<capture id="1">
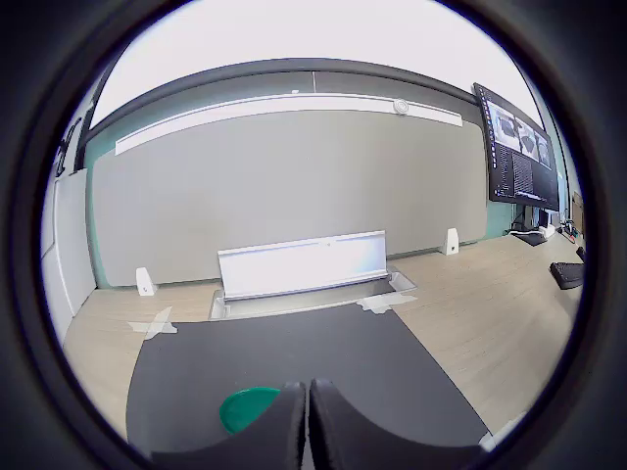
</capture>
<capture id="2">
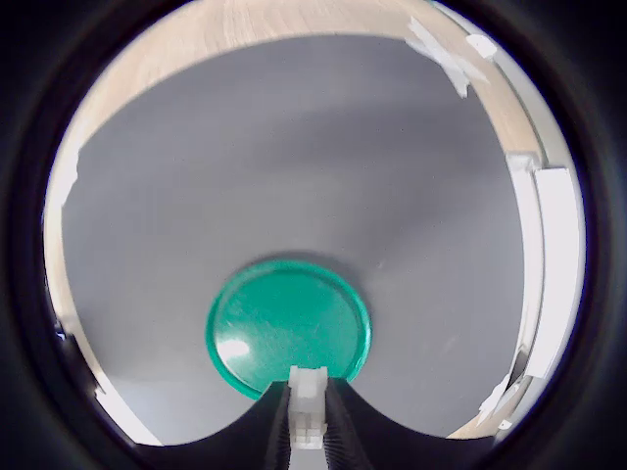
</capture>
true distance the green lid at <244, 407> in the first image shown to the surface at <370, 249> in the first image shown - 38 centimeters.
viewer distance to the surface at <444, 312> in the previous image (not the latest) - 36 centimeters.
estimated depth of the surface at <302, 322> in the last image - 14 centimeters.
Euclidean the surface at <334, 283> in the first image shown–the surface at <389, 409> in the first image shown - 32 centimeters.
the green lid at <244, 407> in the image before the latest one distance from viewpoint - 22 centimeters.
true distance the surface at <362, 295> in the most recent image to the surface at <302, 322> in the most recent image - 3 centimeters.
